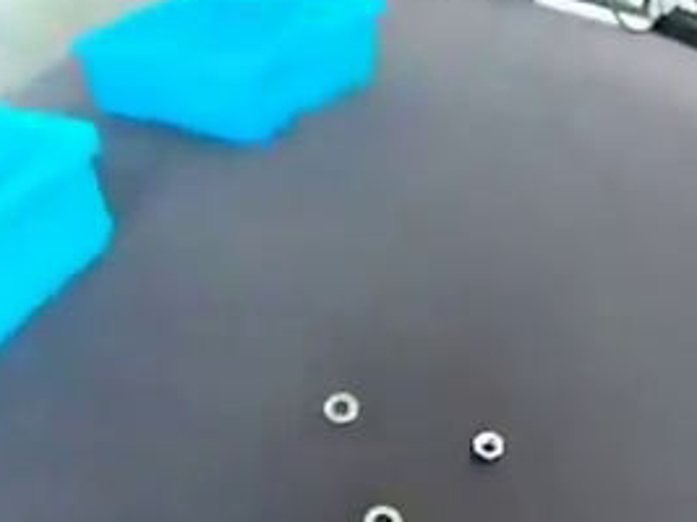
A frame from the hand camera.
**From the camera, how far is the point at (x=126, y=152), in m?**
Close to 0.289 metres.

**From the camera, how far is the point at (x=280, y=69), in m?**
Close to 0.268 metres.

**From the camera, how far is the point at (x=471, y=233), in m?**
Close to 0.219 metres.

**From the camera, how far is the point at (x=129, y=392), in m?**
Close to 0.168 metres.

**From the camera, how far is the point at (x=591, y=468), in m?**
Close to 0.139 metres.

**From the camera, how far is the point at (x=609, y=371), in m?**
Close to 0.164 metres.

